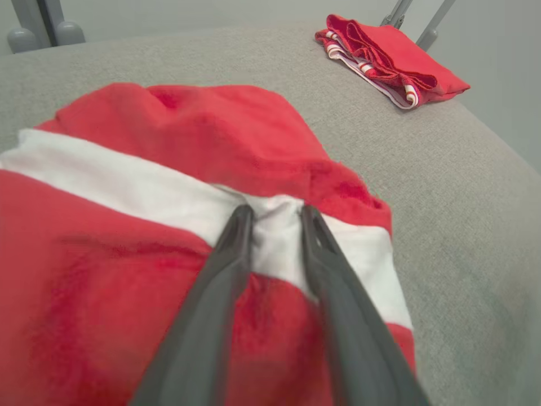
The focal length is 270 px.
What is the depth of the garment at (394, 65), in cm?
35.1
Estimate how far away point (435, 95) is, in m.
0.34
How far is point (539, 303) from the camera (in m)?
0.23
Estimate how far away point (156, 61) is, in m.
0.25
